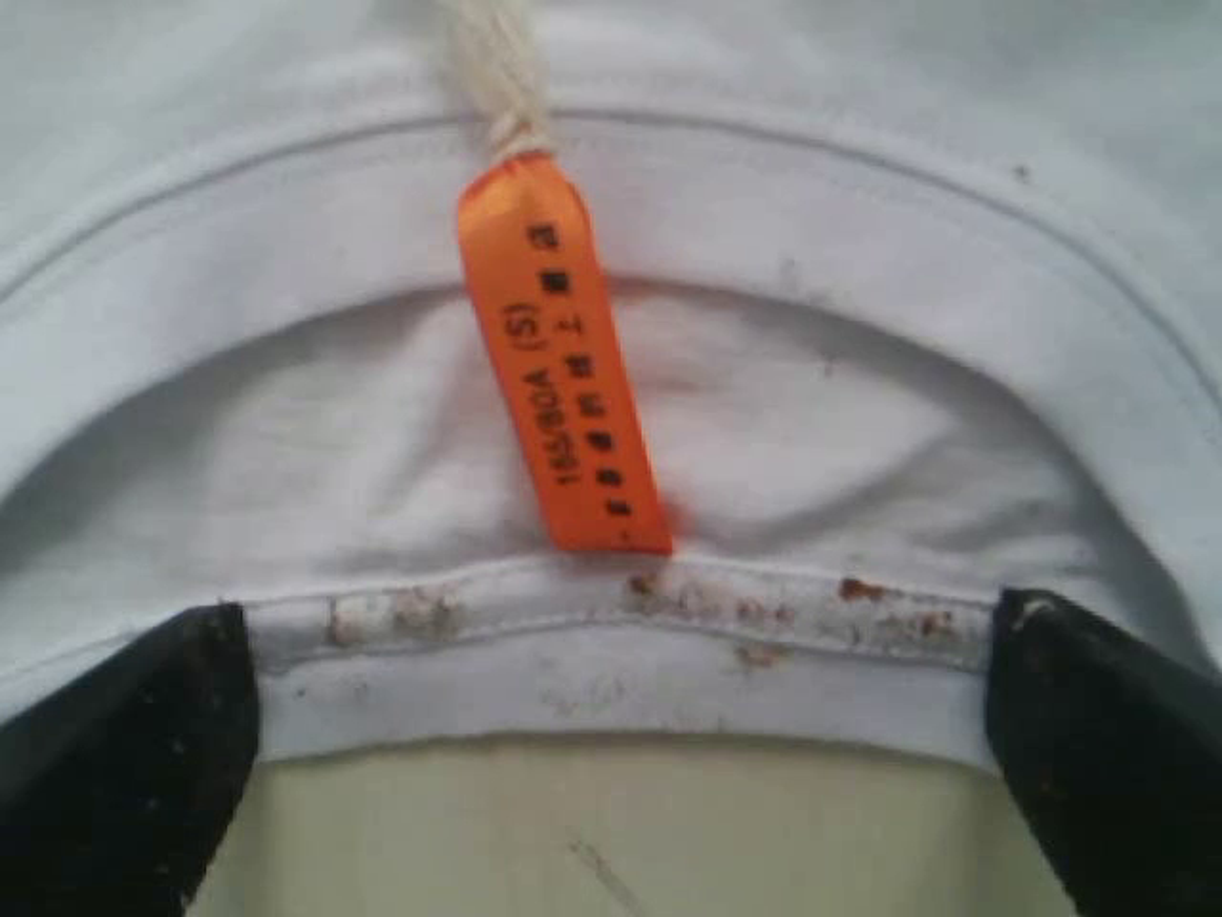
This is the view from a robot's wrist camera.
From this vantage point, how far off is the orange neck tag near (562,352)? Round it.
4 in
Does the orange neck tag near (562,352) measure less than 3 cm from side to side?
yes
